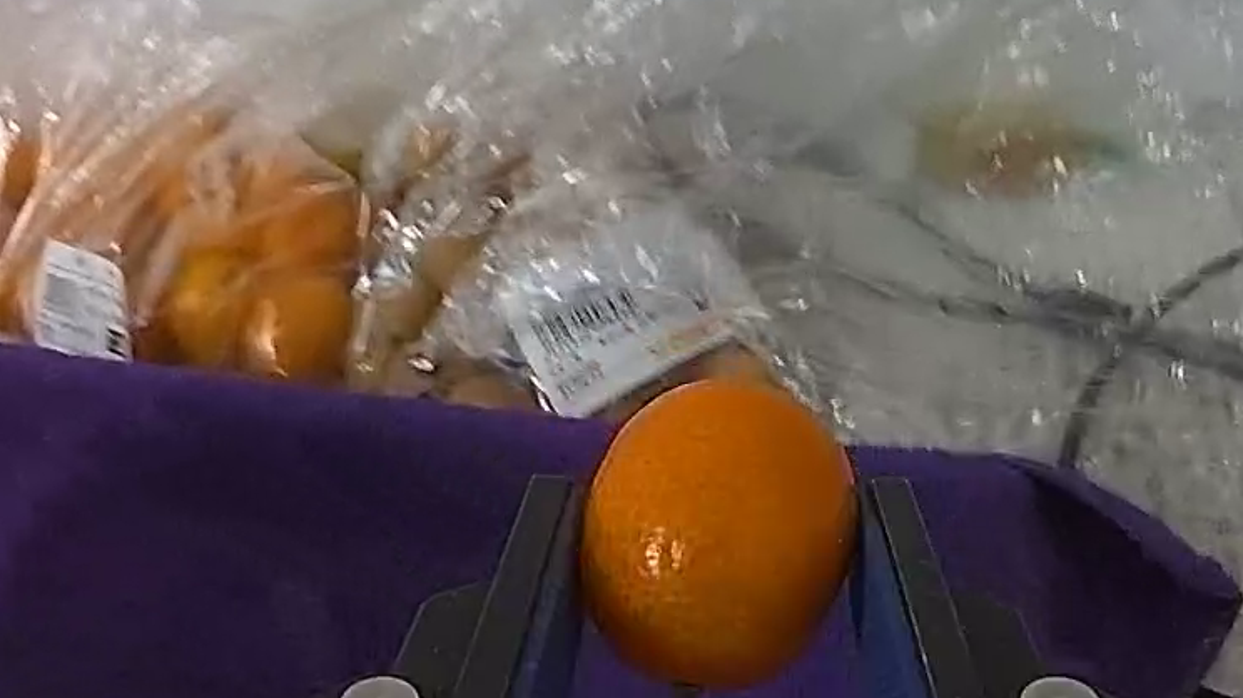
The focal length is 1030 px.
Operator: What does the orange at (720, 500) measure across?
(A) 2.9 cm
(B) 1.8 cm
(C) 7.1 cm
(D) 4.5 cm
Robot: (A)
Operator: Report the depth value at the orange at (720, 500).
(A) 22.3 cm
(B) 10.7 cm
Robot: (B)
